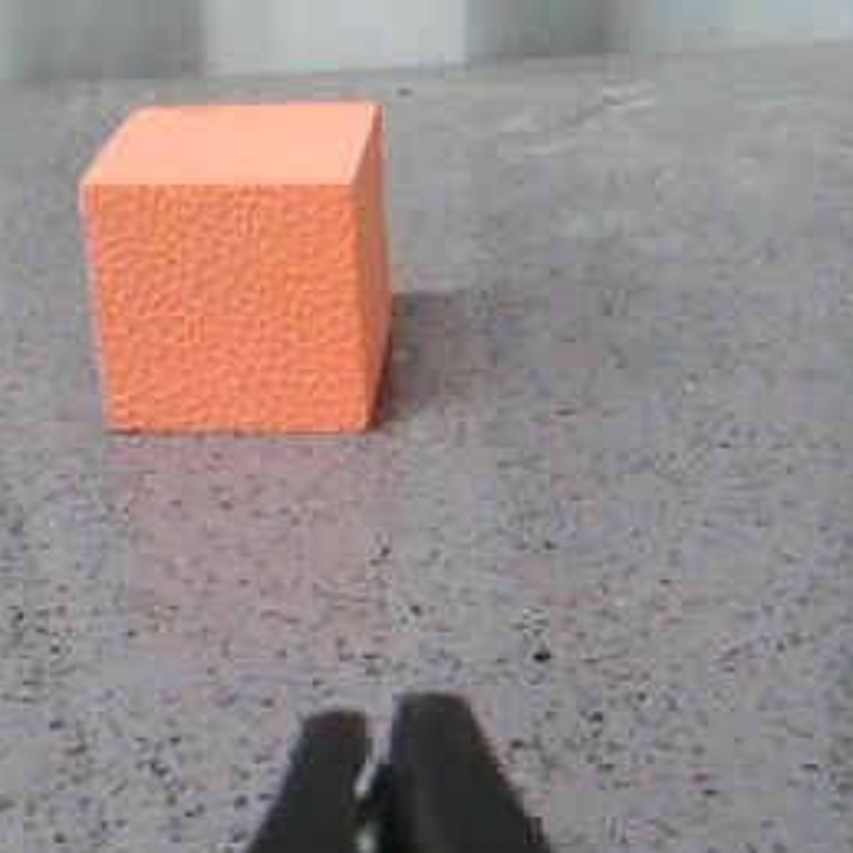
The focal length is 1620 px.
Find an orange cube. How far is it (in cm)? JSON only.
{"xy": [235, 215], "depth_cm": 34.3}
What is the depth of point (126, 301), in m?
0.35
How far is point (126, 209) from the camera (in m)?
0.34
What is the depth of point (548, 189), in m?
0.51
